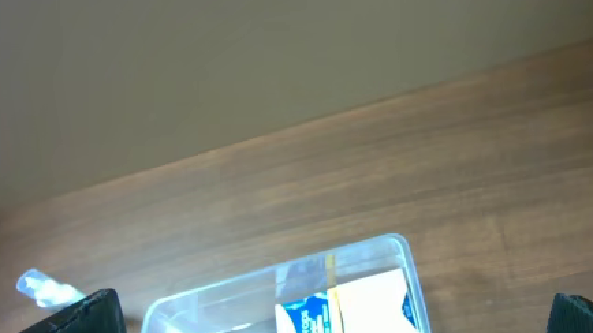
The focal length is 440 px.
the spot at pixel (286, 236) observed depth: 26.1in
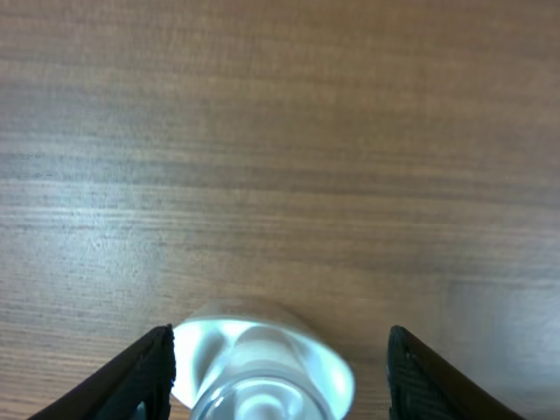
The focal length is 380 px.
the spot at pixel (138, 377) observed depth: 2.8in
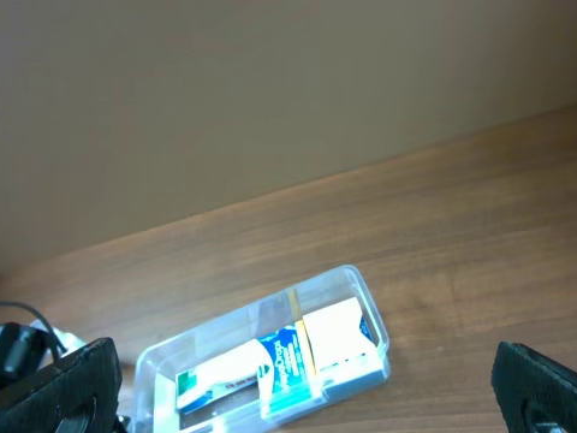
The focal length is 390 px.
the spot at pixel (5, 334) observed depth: 17.9in
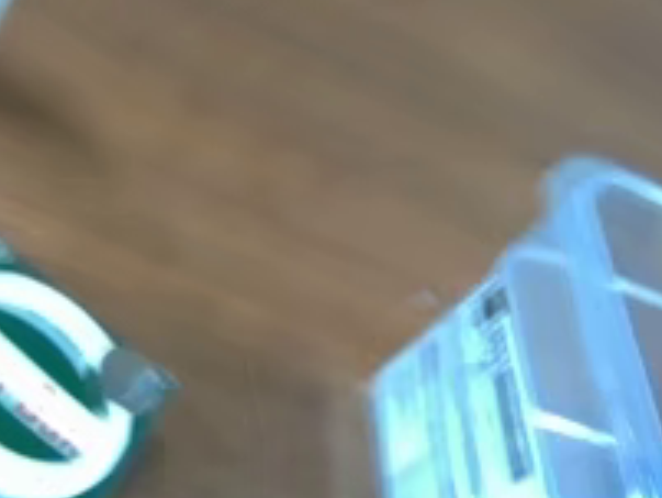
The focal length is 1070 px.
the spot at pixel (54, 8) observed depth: 14.3in
